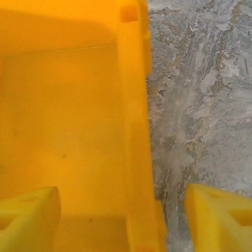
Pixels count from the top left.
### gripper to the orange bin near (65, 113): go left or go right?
left

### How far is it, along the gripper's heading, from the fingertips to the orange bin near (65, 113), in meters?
about 0.081 m

